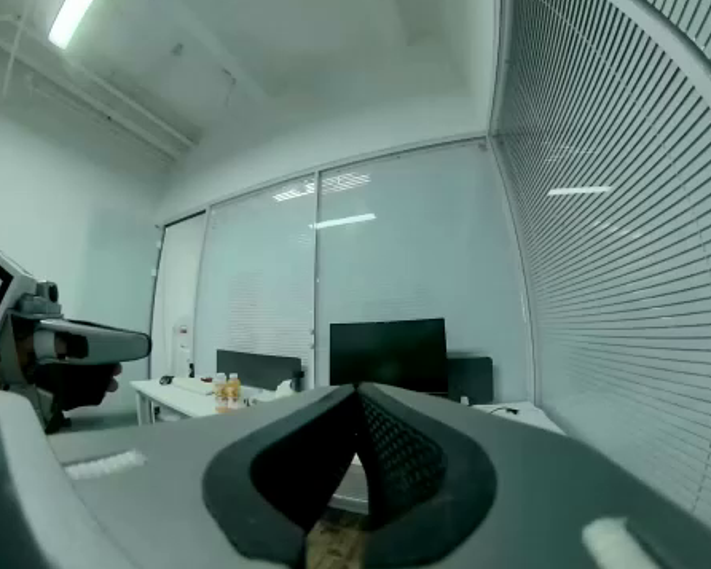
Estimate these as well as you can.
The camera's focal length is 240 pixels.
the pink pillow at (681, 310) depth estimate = No pink pillow visible
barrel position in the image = No barrel in view
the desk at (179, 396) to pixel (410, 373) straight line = 1.31 m
